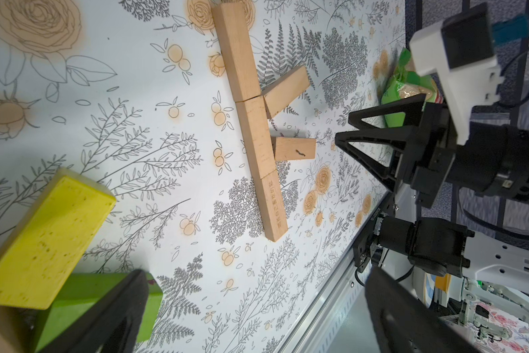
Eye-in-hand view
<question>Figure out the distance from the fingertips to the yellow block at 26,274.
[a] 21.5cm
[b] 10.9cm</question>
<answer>[b]</answer>
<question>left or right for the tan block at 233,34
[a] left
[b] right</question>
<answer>[a]</answer>
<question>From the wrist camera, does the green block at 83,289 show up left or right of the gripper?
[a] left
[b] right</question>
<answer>[a]</answer>
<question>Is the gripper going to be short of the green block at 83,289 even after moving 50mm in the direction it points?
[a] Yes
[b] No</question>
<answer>[b]</answer>
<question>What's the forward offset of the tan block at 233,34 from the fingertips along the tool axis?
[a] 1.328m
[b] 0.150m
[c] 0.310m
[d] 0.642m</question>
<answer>[b]</answer>
